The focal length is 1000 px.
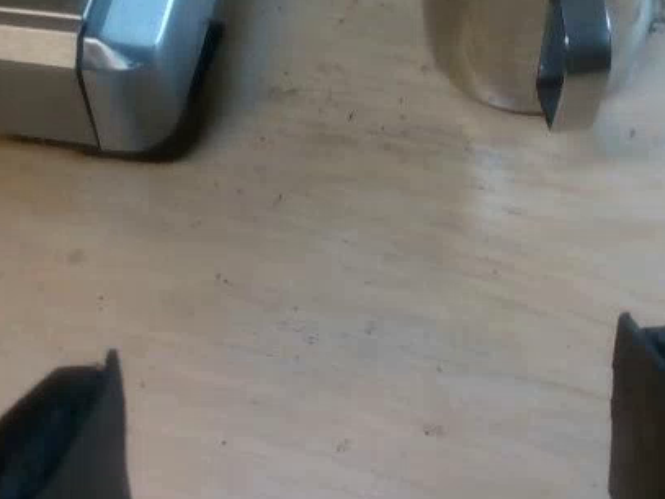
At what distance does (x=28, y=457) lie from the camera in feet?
0.290

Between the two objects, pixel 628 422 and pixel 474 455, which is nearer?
pixel 628 422

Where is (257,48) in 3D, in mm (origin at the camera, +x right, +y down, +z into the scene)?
(-28, -76, 376)

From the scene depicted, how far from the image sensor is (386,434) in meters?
0.312

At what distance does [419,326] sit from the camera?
32.5 cm

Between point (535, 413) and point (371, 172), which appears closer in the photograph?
point (535, 413)

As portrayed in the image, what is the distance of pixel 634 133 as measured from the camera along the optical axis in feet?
1.130

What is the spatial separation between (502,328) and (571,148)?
0.071 meters

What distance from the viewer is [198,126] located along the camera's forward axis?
36.5 centimetres

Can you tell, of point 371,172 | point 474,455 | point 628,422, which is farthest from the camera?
point 371,172

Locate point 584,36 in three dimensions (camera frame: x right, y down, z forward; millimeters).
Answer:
(67, -57, 266)

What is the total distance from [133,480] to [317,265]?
90 mm

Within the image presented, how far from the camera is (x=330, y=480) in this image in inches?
12.15

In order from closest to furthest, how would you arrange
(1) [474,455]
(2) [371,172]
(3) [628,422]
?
(3) [628,422] → (1) [474,455] → (2) [371,172]

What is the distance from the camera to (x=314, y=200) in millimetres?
348

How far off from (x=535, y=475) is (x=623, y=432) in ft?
0.640

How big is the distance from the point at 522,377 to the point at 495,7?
0.115m

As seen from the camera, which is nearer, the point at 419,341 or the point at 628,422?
the point at 628,422

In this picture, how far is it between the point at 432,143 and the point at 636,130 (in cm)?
7.0

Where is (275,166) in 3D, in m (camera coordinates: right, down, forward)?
(-0.020, -0.030, 0.355)

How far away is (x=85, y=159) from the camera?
0.365 meters

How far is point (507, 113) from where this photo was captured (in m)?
0.353

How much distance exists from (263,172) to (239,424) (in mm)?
90
